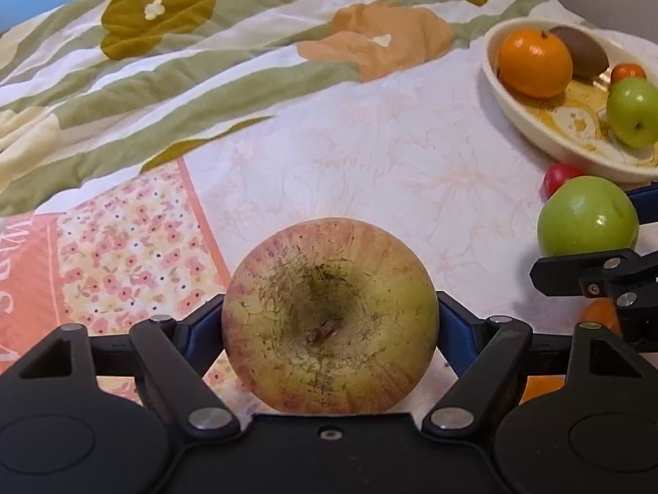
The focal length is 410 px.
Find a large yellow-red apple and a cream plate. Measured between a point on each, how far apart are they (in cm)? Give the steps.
Large yellow-red apple: pixel (330, 311), depth: about 12.0 cm
Cream plate: pixel (565, 124), depth: about 28.0 cm
Offset in the image plane: about 20.8 cm
Depth offset = 28.0 - 12.0 = 16.0 cm
Straight-line distance = sqrt(offset in the image plane^2 + depth offset^2) = sqrt(20.8^2 + 16.0^2) = 26.2 cm
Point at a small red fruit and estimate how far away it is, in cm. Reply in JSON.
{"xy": [559, 172], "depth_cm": 23.1}
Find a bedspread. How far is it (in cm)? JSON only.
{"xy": [58, 162], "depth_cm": 55.4}
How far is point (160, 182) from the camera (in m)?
0.269
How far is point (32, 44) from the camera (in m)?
0.733
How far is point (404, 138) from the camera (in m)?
0.280
